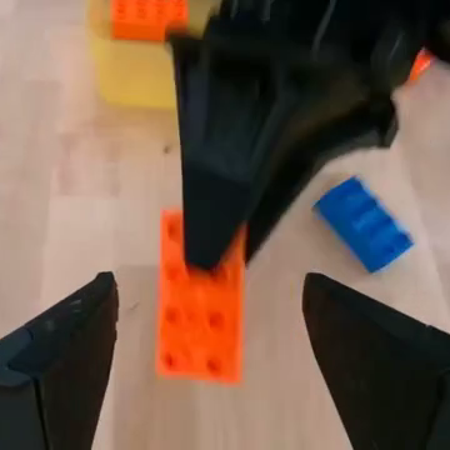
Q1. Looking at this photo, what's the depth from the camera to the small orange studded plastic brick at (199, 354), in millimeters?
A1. 129

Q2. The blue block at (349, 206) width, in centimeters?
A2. 3.5

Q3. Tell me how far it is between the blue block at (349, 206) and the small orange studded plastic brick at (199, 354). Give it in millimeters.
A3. 201

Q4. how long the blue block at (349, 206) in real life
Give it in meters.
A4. 0.062

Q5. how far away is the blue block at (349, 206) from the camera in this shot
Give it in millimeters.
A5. 283

